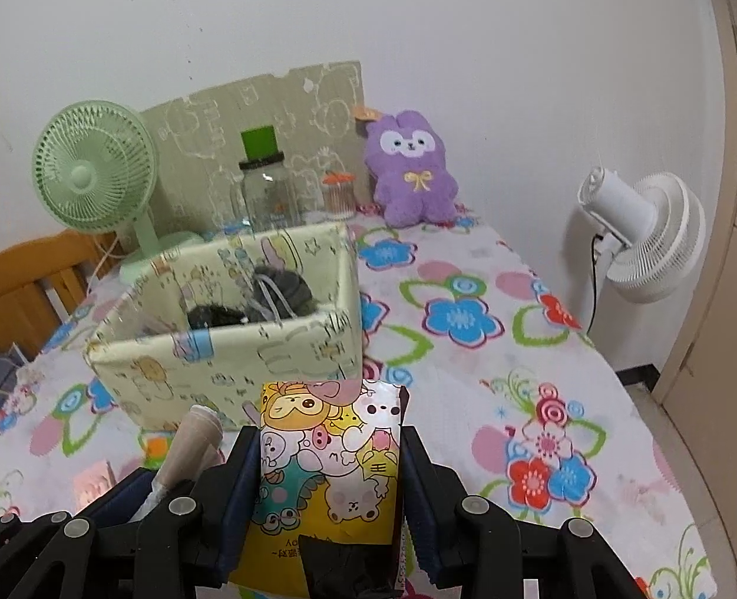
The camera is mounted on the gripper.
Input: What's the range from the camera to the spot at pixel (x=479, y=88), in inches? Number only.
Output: 23.5
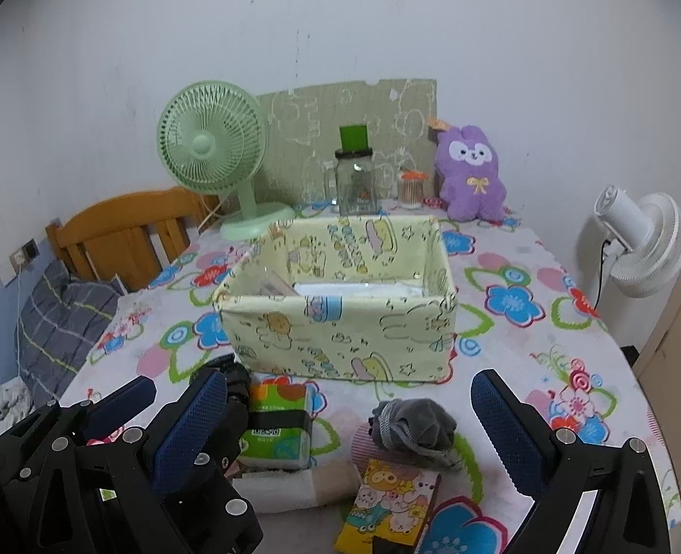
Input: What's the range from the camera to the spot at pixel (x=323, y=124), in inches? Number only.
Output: 24.3
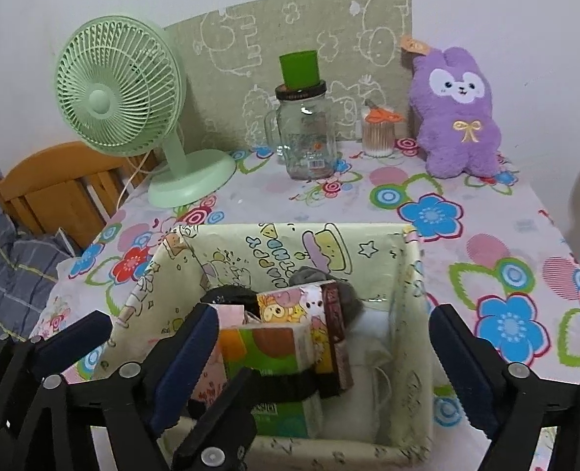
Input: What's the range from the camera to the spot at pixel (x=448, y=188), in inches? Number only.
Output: 14.9
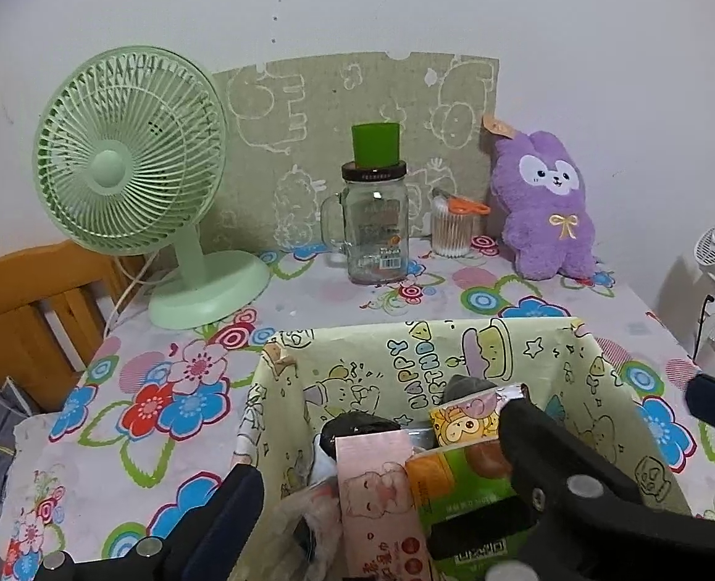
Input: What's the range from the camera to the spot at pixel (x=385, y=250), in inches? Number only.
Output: 17.2
